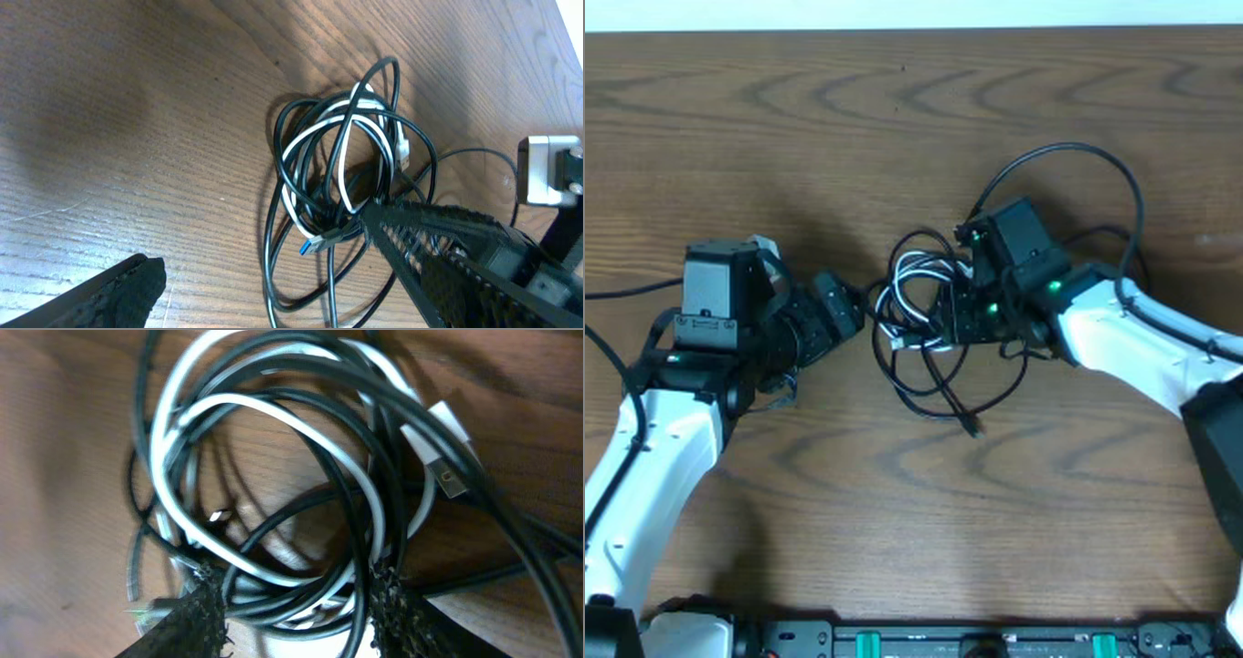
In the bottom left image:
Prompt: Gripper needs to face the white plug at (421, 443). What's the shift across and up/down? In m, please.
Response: 0.040 m right, 0.048 m up

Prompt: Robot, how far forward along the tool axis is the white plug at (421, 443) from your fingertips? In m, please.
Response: 0.015 m

